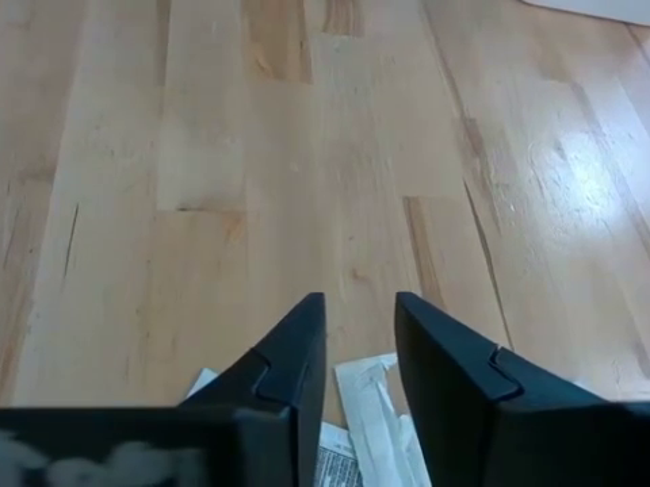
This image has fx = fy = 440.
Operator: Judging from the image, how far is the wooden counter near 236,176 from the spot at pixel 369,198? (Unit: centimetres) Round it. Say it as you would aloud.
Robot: Seven centimetres.
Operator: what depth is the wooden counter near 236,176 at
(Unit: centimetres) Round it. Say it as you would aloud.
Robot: Twenty-three centimetres.
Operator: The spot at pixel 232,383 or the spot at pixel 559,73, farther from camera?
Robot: The spot at pixel 559,73.
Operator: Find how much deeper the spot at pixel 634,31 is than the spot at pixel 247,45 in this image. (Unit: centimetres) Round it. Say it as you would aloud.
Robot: Twelve centimetres.
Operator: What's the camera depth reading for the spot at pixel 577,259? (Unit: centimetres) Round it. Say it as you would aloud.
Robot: Twenty-six centimetres.
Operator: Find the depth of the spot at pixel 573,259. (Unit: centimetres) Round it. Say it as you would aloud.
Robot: Twenty-six centimetres.
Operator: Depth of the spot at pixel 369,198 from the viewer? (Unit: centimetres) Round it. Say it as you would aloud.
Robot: Twenty-four centimetres.
